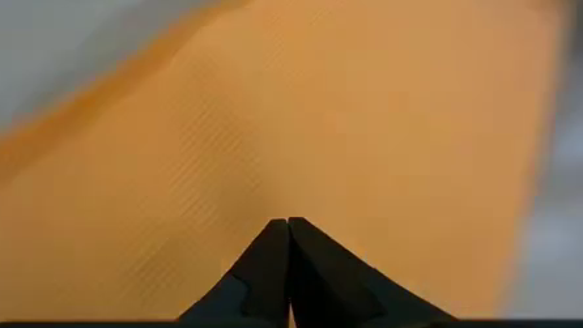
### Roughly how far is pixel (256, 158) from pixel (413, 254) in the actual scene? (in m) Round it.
approx. 0.07 meters

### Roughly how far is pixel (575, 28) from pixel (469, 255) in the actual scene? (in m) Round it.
approx. 0.27 meters

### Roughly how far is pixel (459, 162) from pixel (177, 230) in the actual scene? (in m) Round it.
approx. 0.13 meters

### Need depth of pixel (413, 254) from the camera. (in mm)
approx. 156 millimeters

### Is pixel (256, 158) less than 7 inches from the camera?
yes

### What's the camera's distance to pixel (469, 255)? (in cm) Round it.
approx. 17 centimeters

